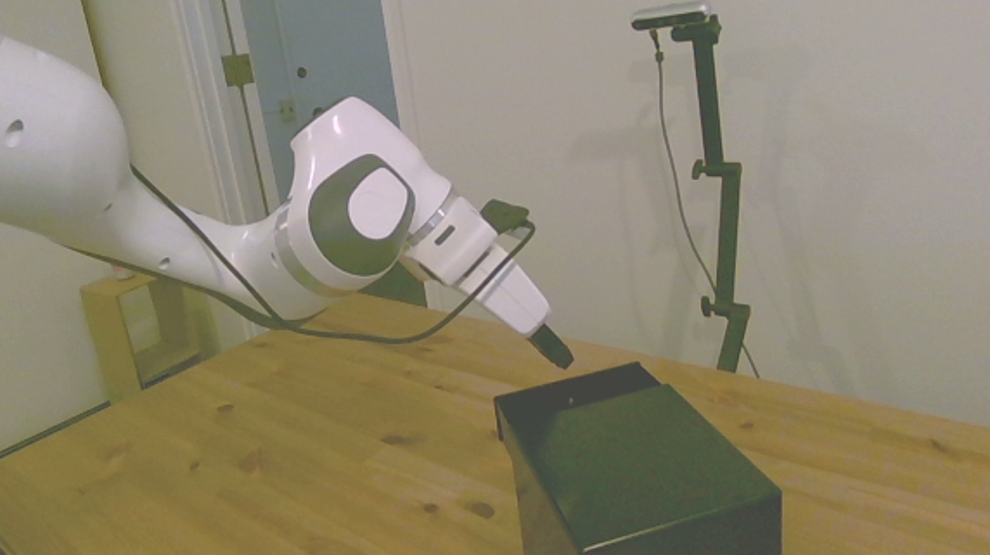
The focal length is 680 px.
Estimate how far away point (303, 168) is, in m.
0.557
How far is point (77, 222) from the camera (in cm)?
43.3
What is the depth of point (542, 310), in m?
0.578
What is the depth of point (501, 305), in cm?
57.0
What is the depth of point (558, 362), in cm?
68.0
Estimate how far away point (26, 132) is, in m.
0.381
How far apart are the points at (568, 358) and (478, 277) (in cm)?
17.4
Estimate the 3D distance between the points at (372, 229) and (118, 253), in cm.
18.8
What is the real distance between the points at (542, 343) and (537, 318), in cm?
9.8
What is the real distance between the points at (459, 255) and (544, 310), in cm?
8.8
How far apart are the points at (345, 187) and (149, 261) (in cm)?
16.2
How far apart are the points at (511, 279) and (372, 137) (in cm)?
16.9
